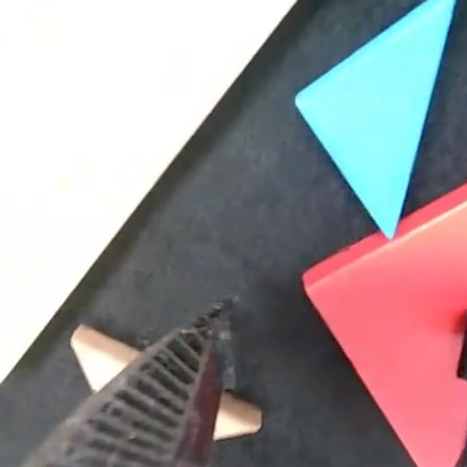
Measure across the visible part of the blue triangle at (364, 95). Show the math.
Physical span ≈ 2.3 cm
Edge pixels: (311, 82), (427, 112)
Span in the image = √((427 - 311)² + (112 - 82)²) = 120 px
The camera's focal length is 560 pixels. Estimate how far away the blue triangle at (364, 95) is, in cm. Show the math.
Depth = focal length × physical span / span in the image = 560 × 2.3 / 120 = 10.7 cm
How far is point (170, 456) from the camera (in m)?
0.086
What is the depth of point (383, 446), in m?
0.147
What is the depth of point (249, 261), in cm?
12.6
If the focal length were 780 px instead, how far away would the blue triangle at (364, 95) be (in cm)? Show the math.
Depth = focal length × physical span / span in the image = 780 × 2.3 / 120 = 14.9 cm
